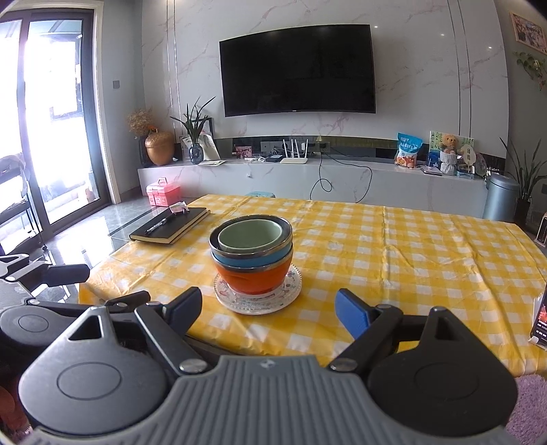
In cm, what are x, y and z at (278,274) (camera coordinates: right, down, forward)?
(1.3, 6.1, 35.5)

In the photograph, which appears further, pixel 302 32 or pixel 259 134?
pixel 259 134

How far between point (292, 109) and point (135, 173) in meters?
1.76

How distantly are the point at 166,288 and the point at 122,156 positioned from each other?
2427 millimetres

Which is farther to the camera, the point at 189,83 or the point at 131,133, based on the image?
the point at 131,133

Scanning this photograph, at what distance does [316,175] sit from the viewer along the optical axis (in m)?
1.71

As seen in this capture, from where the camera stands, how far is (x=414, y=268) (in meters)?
0.36

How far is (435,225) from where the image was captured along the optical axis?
0.47 m

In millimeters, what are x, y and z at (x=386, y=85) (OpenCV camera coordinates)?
(836, -1039, 1483)

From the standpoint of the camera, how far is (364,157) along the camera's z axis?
1.78 metres

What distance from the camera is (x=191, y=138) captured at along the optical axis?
205.1 centimetres

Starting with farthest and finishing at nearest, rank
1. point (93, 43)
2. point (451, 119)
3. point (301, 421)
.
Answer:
point (93, 43)
point (451, 119)
point (301, 421)

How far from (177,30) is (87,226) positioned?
2056 millimetres

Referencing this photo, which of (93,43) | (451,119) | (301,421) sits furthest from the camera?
(93,43)

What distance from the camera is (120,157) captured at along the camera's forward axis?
2.24m

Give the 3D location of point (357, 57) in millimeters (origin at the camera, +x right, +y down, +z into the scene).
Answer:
(606, -1188, 1393)

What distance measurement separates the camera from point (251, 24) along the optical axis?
63.05 inches

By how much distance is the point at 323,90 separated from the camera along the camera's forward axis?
1.59 meters

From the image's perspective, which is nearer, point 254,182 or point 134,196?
point 254,182

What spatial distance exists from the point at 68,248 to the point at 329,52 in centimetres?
243.3

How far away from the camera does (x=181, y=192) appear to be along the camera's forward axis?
2.18 metres

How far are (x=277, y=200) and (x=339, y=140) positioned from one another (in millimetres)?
1369

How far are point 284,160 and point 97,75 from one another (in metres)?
2.00
